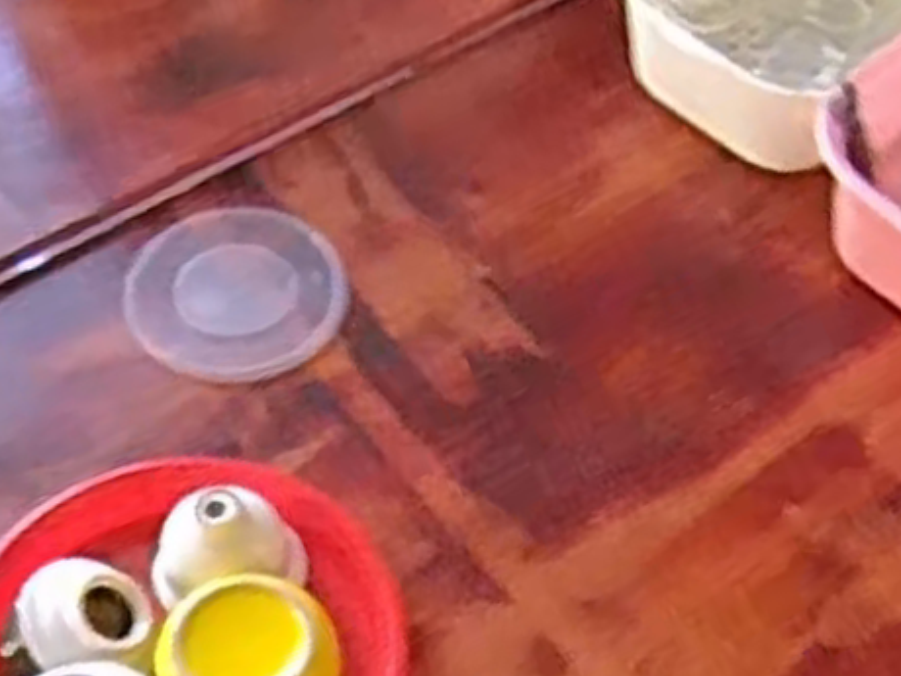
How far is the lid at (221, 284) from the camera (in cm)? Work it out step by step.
Opposite edges: (121, 294), (350, 294)
Physical size ≈ 15.4 cm
Apparent size = 350 - 121 = 229 px
Focal length ≈ 1440 px
Depth = focal length * physical size / apparent size = 1440 * 15.4 / 229 = 96.8 cm
